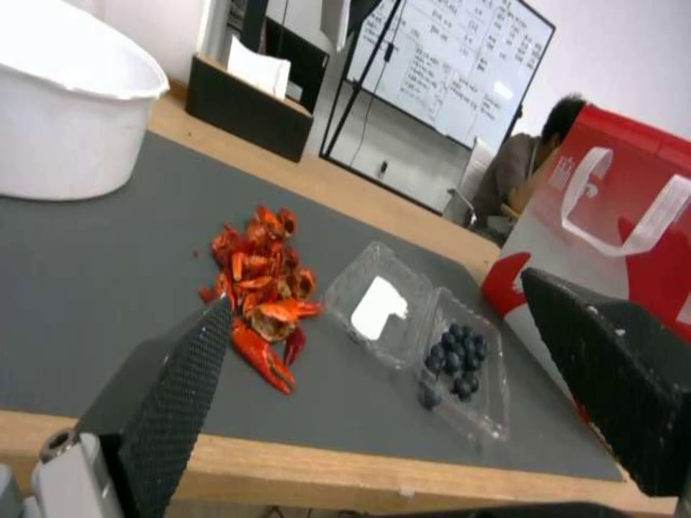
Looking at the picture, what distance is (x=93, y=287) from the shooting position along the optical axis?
266mm

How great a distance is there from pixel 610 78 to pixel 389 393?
3.801 meters

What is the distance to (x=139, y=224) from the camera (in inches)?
13.54

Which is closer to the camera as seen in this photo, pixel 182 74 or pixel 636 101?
pixel 182 74

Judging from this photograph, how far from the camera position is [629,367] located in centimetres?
7.4

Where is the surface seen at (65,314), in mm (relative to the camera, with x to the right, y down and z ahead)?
(-191, 27, 240)

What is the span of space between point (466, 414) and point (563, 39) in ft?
11.016

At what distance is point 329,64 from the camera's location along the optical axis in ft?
8.850

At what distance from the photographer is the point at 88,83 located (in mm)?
410

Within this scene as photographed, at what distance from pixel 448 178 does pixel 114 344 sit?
341.2 cm

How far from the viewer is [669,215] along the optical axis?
0.396m

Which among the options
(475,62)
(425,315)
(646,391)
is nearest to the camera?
(646,391)

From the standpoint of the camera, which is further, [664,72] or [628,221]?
[664,72]

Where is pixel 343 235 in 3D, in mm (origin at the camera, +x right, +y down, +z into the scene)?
(0, -32, 562)

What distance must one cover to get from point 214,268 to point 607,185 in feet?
1.715

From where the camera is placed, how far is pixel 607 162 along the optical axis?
19.25 inches

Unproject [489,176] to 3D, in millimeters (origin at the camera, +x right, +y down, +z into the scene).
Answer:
(866, -385, 2088)

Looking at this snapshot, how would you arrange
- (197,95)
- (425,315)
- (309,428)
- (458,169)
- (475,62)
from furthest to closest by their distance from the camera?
(458,169) → (475,62) → (197,95) → (425,315) → (309,428)

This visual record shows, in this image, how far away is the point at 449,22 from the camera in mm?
2586

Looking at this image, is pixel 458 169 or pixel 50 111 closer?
pixel 50 111

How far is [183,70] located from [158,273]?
1.610 ft

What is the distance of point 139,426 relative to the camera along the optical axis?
0.230 feet

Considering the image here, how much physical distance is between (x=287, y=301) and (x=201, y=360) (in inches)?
9.86
